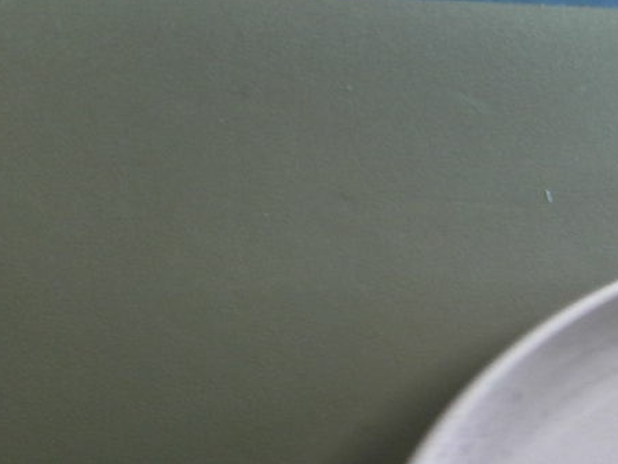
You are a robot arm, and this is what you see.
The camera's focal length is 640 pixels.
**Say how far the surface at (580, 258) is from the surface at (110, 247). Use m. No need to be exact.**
about 0.13 m

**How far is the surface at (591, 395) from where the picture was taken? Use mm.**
about 170 mm

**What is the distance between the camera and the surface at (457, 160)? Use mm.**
about 173 mm

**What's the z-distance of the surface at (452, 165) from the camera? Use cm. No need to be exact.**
about 17 cm

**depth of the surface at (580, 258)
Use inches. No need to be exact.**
about 7 in

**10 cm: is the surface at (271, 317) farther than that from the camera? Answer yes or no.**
yes

